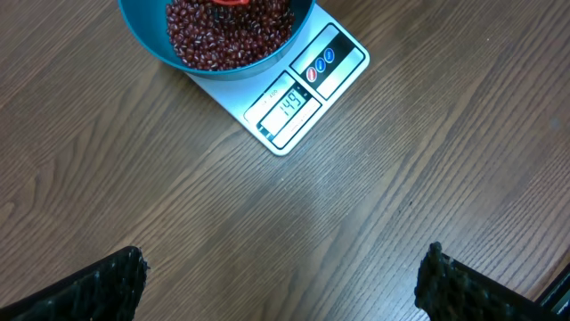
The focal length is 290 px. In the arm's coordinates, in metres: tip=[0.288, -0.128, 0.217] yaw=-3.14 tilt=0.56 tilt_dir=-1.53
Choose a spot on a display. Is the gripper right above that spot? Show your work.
Display: pixel (294, 101)
Where the gripper would land: (290, 213)
Gap right in the image ≈ 0.002 m
Gap up in the image ≈ 0.120 m
Image right, in the arm's axes = (cos(yaw), sin(yaw)) = (cos(-3.14), sin(-3.14)) = (-1.000, -0.002)
Image up, in the arm's axes = (-sin(yaw), cos(yaw)) = (0.002, -1.000)
Move = gap right × image right + gap up × image up = 0.002 × (-1.000, -0.002) + 0.120 × (0.002, -1.000) = (-0.002, -0.120) m
Goal = tip + move = (0.288, -0.128) + (-0.002, -0.120) = (0.286, -0.248) m
Length of the move = √((-0.002)² + (-0.120)²) = 0.120 m
Lined up (within 0.02 m)? 0.120 ≥ 0.02, so no
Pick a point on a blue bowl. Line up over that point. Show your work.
Blue bowl: pixel (151, 32)
Where the gripper would land: (290, 213)
Gap right in the image ≈ -0.127 m
Gap up in the image ≈ 0.165 m
Image right, in the arm's axes = (cos(yaw), sin(yaw)) = (cos(-3.14), sin(-3.14)) = (-1.000, -0.002)
Image up, in the arm's axes = (-sin(yaw), cos(yaw)) = (0.002, -1.000)
Move = gap right × image right + gap up × image up = -0.127 × (-1.000, -0.002) + 0.165 × (0.002, -1.000) = (0.127, -0.165) m
Goal = tip + move = (0.288, -0.128) + (0.127, -0.165) = (0.415, -0.293) m
Length of the move = √(0.127² + (-0.165)²) = 0.208 m
Already lined up (within 0.02 m)? 0.208 ≥ 0.02, so no
